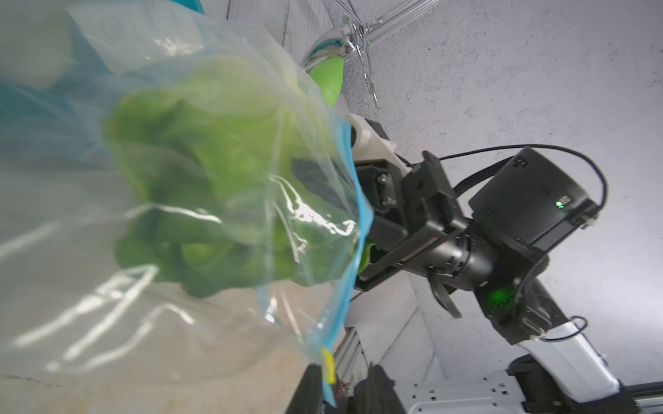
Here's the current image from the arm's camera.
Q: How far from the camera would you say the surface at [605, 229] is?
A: The depth is 22.1 inches.
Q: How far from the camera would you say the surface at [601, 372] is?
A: The depth is 11.2 inches.
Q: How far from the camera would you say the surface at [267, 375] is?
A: The depth is 14.7 inches.
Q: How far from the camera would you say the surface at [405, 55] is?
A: The depth is 27.8 inches.
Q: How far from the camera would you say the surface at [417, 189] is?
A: The depth is 6.4 inches.
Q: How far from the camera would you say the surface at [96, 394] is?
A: The depth is 7.9 inches.
